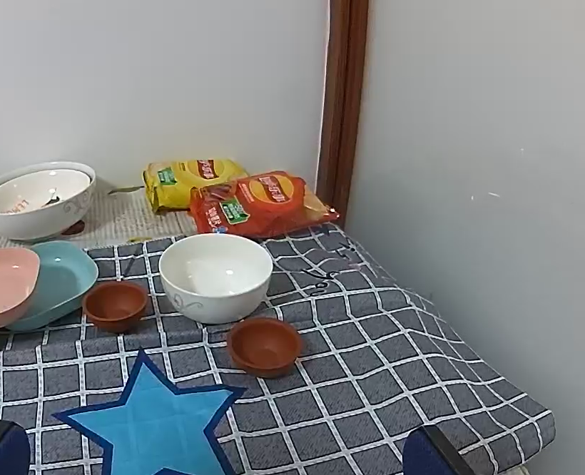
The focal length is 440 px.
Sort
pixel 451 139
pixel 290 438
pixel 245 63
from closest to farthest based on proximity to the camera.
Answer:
pixel 290 438, pixel 451 139, pixel 245 63

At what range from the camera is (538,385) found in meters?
0.469

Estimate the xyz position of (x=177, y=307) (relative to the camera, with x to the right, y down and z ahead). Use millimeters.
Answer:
(-118, 72, 438)

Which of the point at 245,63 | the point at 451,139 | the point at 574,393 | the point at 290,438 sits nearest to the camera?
the point at 290,438

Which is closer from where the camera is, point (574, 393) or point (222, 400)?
point (222, 400)

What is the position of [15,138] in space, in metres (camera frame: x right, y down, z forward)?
(-0.457, -0.187, 0.626)

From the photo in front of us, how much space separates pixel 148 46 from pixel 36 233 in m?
0.357

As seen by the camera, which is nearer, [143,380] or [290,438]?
[290,438]

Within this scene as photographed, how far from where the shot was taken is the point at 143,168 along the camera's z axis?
75.1cm

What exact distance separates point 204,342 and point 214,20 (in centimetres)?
54.3

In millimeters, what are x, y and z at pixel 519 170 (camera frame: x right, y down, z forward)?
(281, -90, 488)

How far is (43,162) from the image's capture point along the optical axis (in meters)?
0.666

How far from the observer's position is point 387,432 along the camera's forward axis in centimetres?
35.9

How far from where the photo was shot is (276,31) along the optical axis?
73.0 centimetres

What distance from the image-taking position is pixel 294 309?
0.479 metres

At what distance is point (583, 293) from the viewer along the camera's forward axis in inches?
16.21

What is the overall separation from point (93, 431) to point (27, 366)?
0.109 m

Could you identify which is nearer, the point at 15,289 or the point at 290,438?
the point at 290,438

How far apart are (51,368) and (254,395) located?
0.664ft

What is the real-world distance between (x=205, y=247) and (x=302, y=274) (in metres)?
0.127

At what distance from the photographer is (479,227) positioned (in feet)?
1.854

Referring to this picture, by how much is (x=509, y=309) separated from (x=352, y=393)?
0.871 ft

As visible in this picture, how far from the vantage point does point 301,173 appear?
35.08 inches
